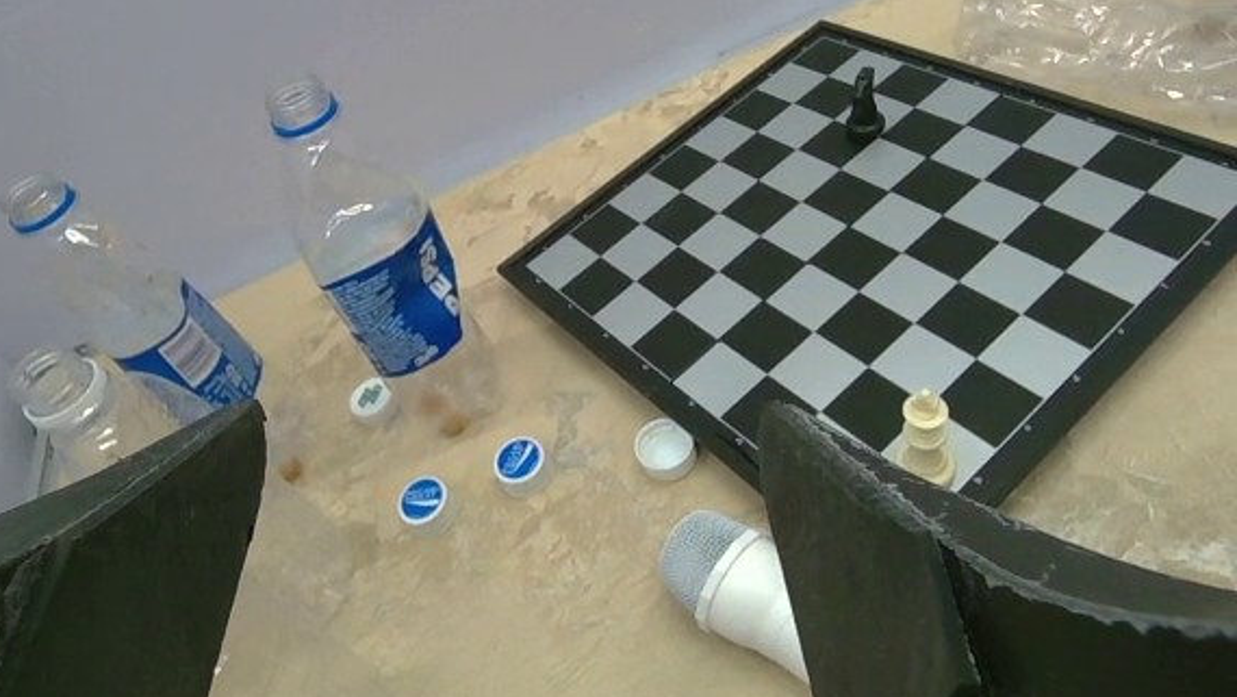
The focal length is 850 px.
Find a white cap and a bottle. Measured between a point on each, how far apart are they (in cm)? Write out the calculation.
White cap: at (665, 448), depth ≈ 44.0 cm
Bottle: at (372, 242), depth ≈ 41.0 cm
Offset across the image ≈ 18.0 cm
Depth offset = 44.0 − 41.0 = 3.0 cm
Straight-line distance = √(offset across the image² + depth offset²) = √(18.0² + 3.0²) = 18.2 cm
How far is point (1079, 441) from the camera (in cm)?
38.7
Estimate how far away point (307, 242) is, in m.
0.398
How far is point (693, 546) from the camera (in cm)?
36.4
